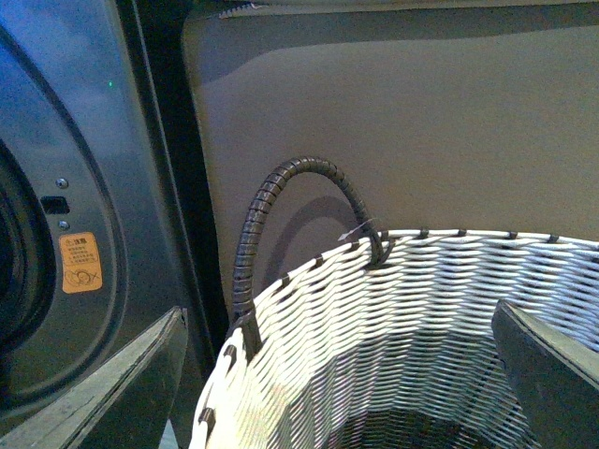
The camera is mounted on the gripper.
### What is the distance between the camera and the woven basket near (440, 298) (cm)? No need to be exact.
35 cm.

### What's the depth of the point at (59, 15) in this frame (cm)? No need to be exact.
22 cm.

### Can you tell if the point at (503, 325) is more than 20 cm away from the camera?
No.

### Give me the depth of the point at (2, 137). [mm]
263 mm.

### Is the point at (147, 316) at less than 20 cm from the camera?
No.

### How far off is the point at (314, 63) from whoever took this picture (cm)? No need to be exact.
26 cm.

